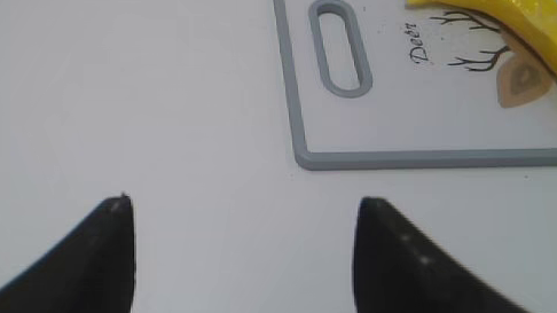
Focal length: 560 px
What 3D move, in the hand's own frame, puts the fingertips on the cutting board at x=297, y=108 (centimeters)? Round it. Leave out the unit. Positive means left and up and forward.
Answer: (-4, -9, 28)
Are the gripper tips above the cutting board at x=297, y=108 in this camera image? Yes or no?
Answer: No
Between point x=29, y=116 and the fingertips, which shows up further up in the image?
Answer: Point x=29, y=116
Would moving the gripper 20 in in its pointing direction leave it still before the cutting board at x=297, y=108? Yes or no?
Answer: No
